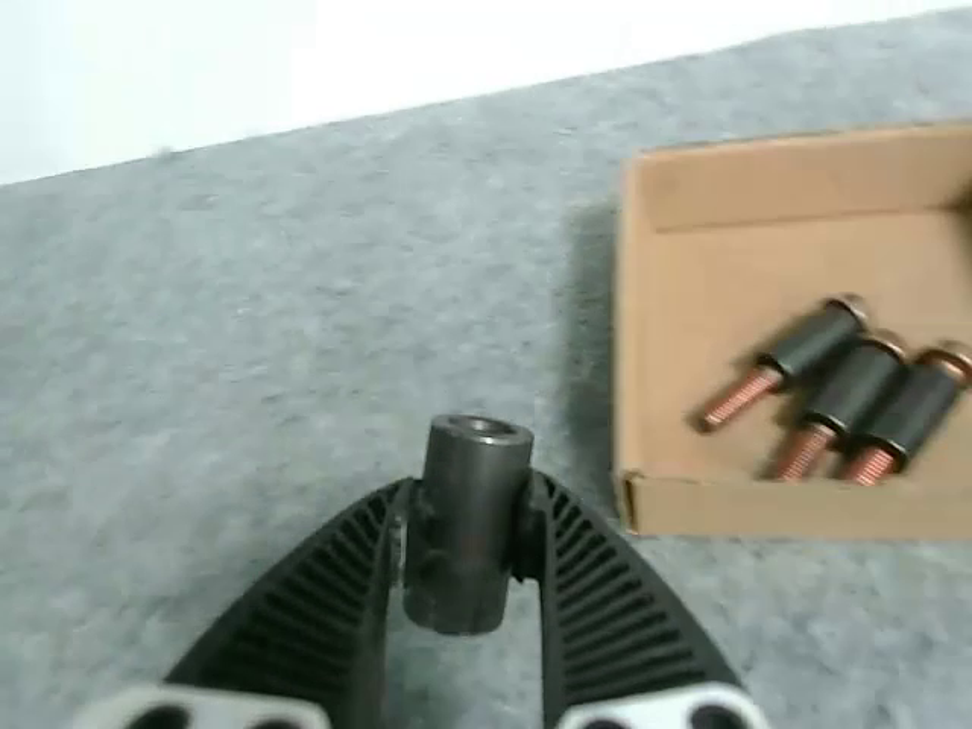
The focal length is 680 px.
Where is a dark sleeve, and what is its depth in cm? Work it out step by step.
Position in the image: (468, 530)
Edge pixels: (441, 632), (484, 417)
Size in pixels = sqrt((484 - 441)^2 + (632 - 417)^2) = 219 px
True size: about 3.9 cm
Depth = focal length * true size / size in pixels = 680 * 3.9 / 219 = 12.1 cm
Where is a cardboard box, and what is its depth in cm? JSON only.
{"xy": [714, 289], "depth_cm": 28.2}
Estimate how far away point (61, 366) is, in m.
0.335
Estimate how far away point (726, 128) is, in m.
0.354
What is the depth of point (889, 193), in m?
0.284
